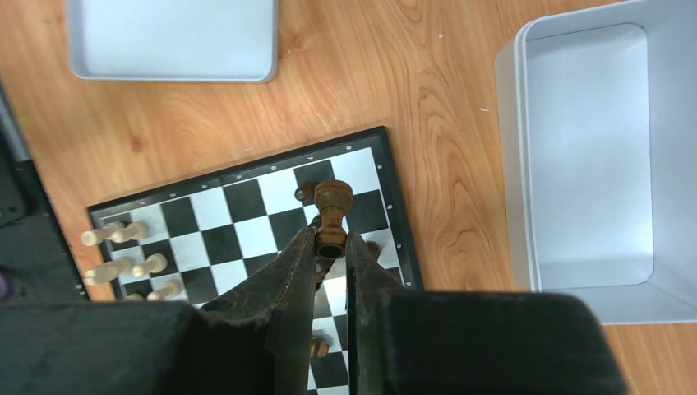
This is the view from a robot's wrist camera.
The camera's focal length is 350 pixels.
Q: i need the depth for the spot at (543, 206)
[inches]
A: 10.6in
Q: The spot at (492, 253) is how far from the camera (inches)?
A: 11.1in
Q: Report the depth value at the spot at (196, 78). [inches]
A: 11.6in
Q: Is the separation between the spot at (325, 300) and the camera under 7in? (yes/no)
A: no
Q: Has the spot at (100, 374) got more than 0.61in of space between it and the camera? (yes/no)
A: yes
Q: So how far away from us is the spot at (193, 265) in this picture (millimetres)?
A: 311mm
